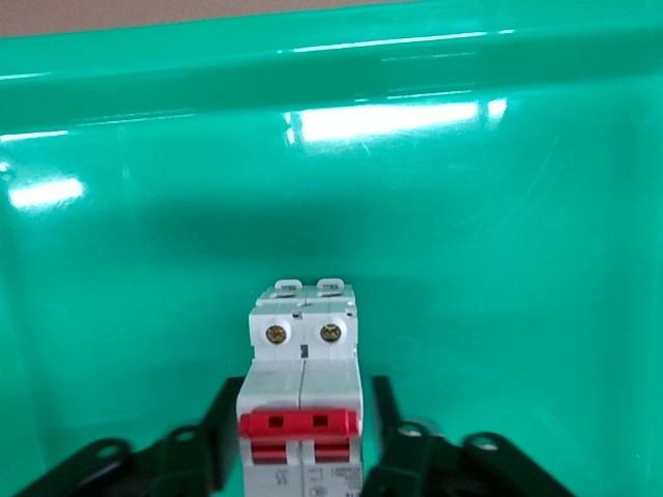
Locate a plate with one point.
The camera can't see the plate from here.
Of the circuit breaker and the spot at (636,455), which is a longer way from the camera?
the spot at (636,455)
